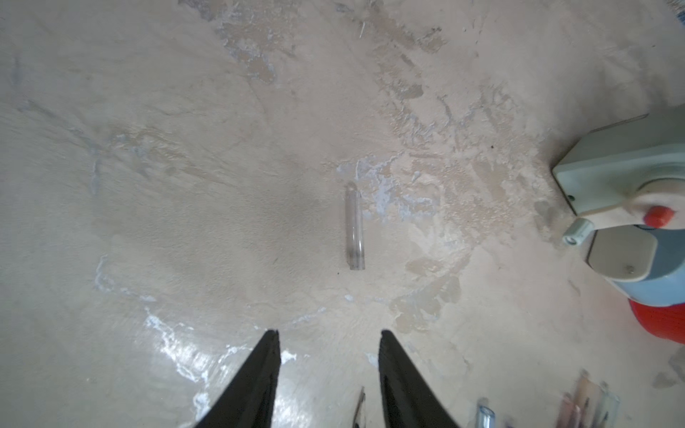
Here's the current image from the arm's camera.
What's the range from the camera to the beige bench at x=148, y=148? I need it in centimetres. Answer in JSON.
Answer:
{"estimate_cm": 13.4}
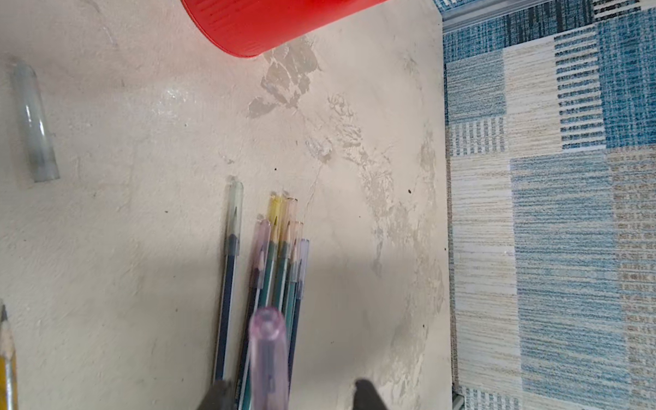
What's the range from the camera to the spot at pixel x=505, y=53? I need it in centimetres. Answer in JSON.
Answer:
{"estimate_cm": 73.8}
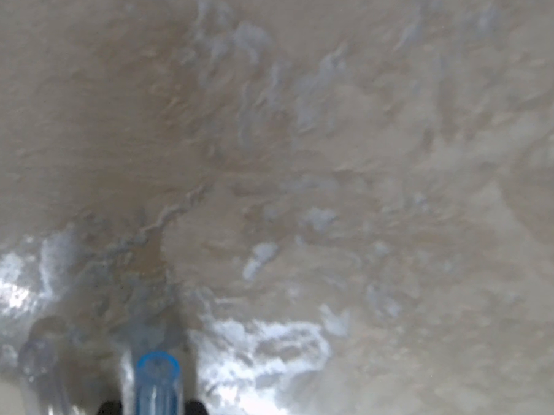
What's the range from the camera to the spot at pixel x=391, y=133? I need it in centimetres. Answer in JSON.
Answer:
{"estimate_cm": 8.8}
